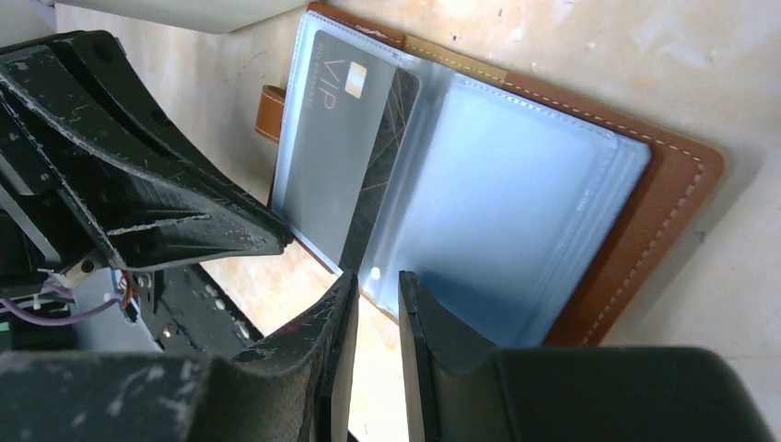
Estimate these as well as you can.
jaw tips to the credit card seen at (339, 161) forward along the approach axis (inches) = 1.7
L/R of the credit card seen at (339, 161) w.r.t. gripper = left
